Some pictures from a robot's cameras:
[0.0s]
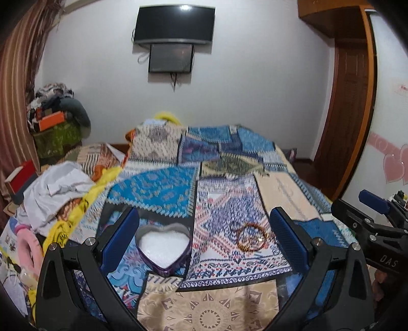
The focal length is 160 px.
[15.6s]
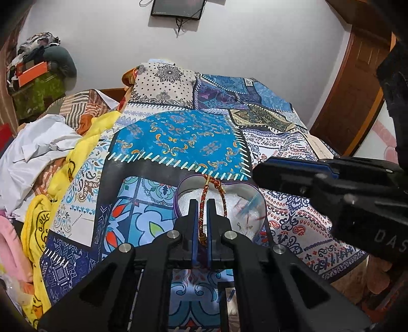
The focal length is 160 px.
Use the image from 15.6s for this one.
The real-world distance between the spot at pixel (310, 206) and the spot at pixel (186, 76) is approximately 562 millimeters.
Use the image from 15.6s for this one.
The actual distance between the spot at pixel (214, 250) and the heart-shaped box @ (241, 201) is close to 109 millimeters.
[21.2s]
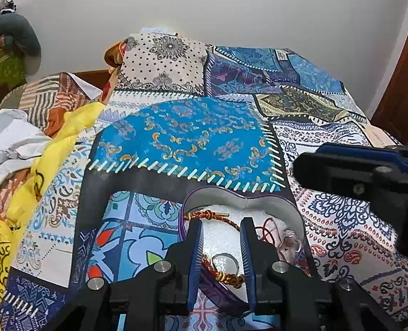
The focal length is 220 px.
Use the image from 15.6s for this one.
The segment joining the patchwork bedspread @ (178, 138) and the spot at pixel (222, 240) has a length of 196 millimeters.
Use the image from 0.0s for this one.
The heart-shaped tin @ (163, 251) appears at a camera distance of 227 millimeters.
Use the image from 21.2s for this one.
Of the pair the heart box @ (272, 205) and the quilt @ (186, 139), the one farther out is the quilt.
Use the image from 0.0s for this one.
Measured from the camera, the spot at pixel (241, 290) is 150 millimeters away.
